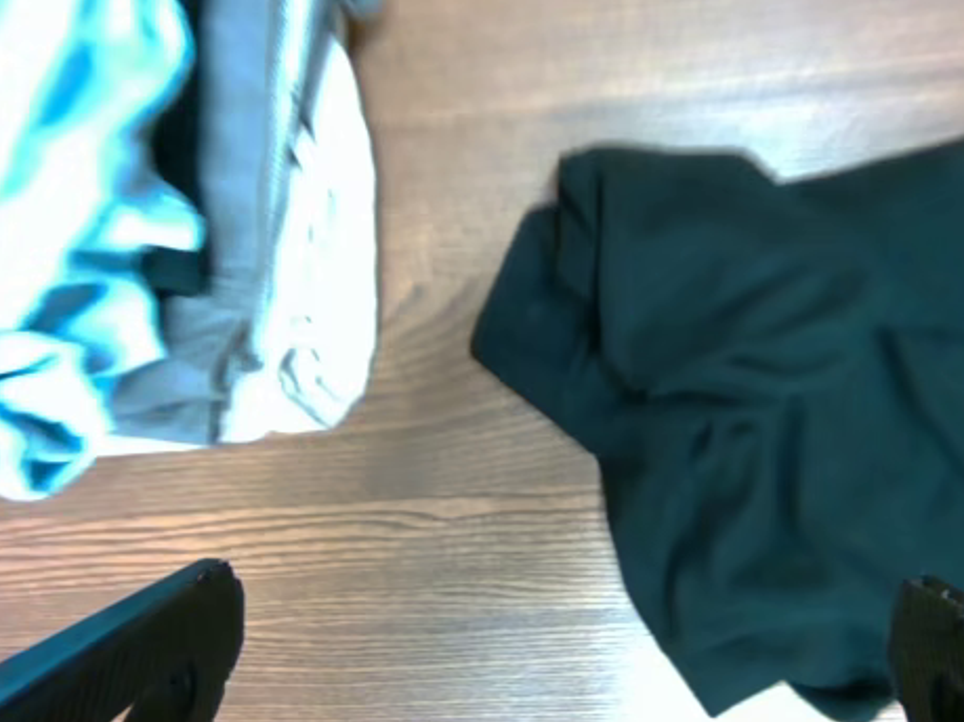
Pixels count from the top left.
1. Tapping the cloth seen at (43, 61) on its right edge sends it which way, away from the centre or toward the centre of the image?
away from the centre
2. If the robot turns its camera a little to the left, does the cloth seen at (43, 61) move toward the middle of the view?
yes
